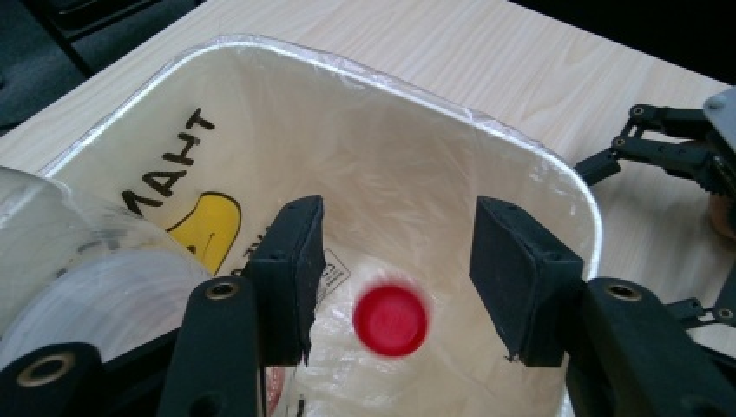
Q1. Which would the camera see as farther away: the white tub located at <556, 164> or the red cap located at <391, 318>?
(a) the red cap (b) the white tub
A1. a

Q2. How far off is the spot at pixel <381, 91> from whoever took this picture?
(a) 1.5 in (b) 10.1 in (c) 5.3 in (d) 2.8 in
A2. c

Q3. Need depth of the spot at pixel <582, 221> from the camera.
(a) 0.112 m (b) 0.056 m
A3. a

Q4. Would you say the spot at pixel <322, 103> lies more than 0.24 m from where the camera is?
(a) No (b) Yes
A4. a

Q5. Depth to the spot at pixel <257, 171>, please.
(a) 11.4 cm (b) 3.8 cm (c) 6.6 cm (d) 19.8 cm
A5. d

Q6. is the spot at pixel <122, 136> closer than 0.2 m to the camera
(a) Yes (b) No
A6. a

